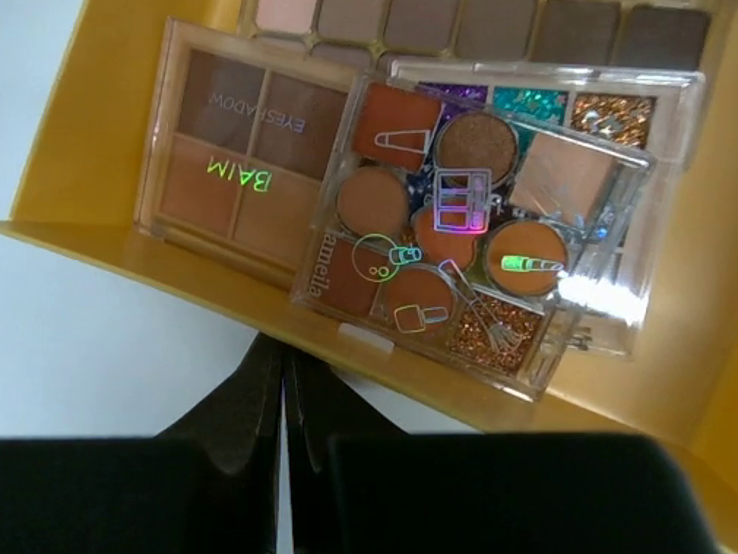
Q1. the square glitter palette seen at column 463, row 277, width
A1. Something like 0.068 metres.

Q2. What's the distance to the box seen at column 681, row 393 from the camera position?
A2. It's 0.153 metres away.

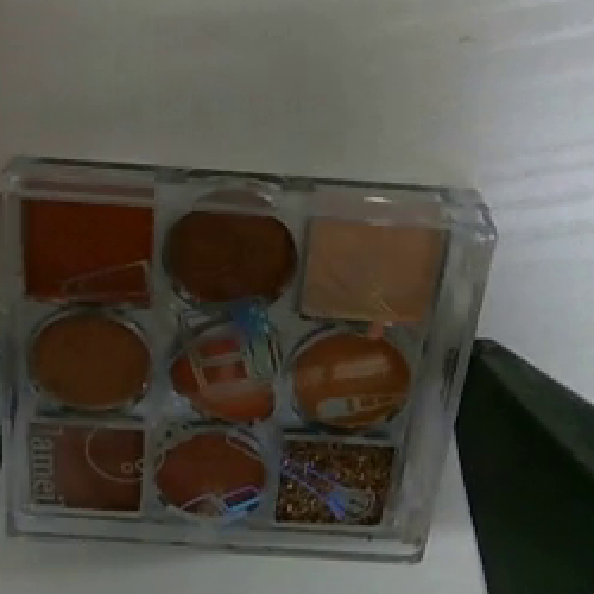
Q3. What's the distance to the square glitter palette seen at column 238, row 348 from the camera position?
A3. It's 0.134 metres away.

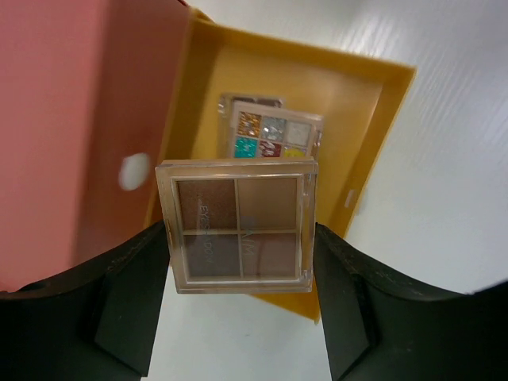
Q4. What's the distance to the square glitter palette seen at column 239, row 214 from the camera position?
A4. It's 0.133 metres away.

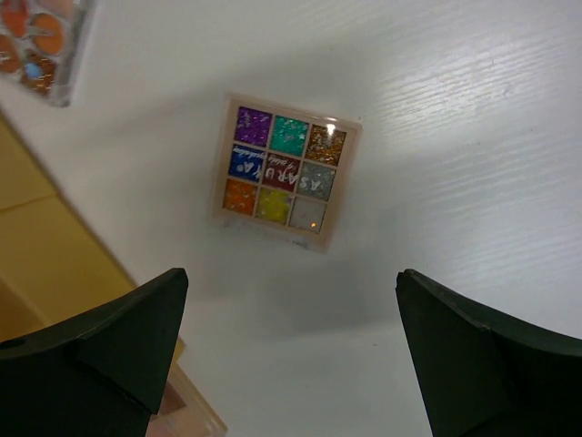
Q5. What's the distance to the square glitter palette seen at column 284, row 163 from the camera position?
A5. It's 0.189 metres away.

